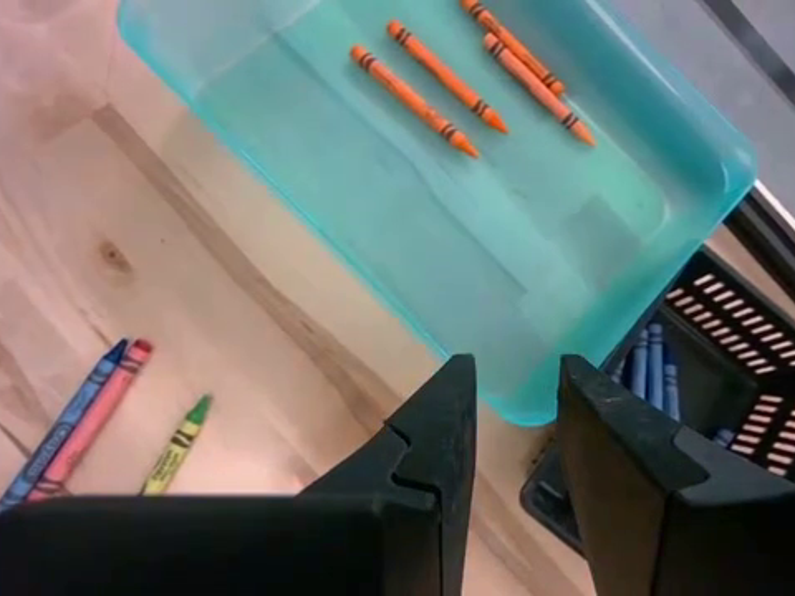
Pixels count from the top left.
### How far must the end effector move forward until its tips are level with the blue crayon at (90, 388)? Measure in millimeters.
121 mm in the pointing direction.

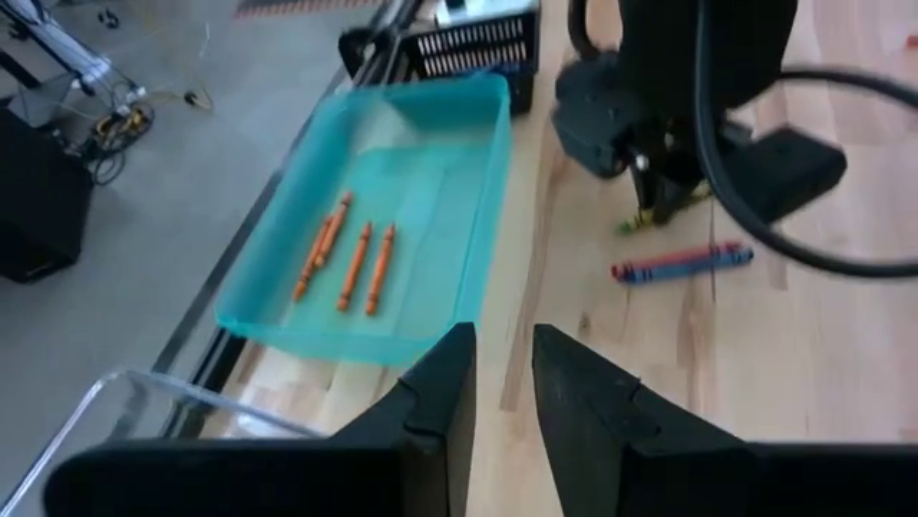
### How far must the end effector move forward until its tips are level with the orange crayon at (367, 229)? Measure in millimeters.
312 mm in the pointing direction.

